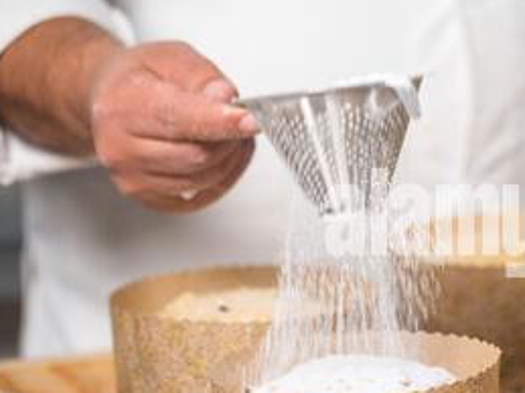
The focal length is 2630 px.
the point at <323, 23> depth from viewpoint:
2.08 meters
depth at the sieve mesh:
1.50 meters
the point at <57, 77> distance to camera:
1.87 meters
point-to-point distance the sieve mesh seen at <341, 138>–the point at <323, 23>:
0.59 meters
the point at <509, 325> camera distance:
1.76 meters
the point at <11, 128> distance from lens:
2.01 meters
